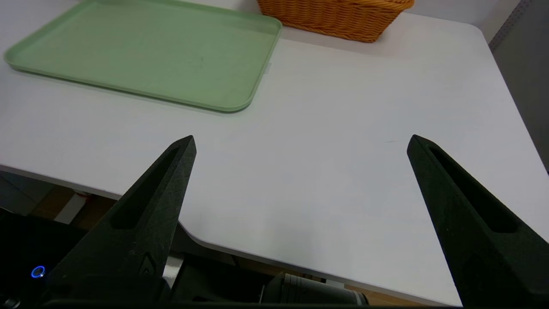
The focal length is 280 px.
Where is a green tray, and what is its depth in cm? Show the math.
Location: (176, 50)
Edge pixels: (48, 23), (264, 67)
Size in pixels = √((264 − 48)² + (67 − 23)²) = 220 px
True size ≈ 38.1 cm
Depth = focal length × true size ÷ size in pixels = 280 × 38.1 ÷ 220 = 48.5 cm
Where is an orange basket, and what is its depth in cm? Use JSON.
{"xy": [351, 19], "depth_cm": 48.4}
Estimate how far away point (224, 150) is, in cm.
34.1
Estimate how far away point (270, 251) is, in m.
0.269
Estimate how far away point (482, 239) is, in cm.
7.2
